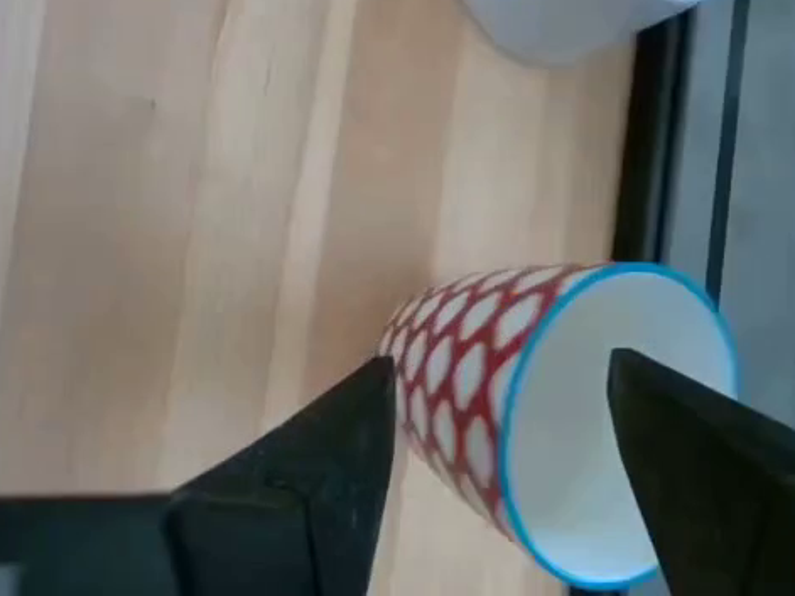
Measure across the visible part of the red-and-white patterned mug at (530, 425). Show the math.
True size ≈ 6.6 cm
Edges: (488, 518), (605, 265)
Apparent size = √((605 - 488)² + (518 - 265)²) = 279 px
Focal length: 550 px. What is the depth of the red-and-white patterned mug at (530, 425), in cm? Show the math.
Distance = focal length · true size / apparent size = 550 · 6.6 / 279 = 13.0 cm
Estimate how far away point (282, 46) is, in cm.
19.6
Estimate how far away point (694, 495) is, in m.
0.074
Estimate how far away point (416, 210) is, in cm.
22.3
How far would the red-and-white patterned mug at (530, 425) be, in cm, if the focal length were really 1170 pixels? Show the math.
Distance = focal length · true size / apparent size = 1170 · 6.6 / 279 = 27.7 cm
